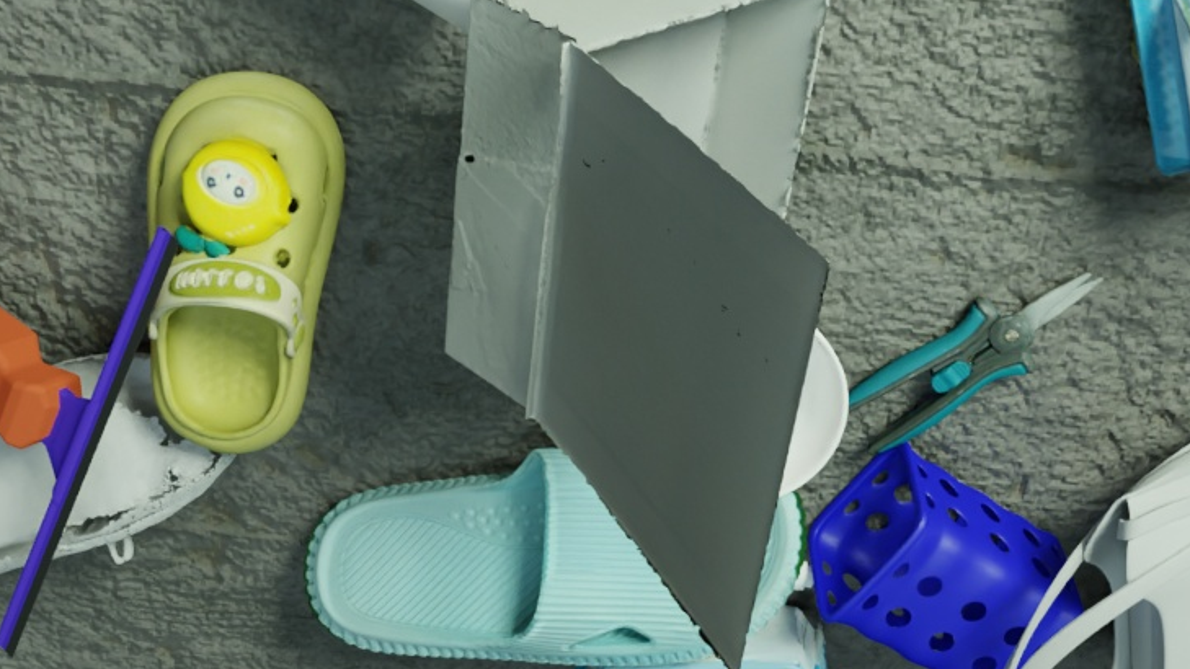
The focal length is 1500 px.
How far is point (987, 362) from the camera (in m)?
0.76
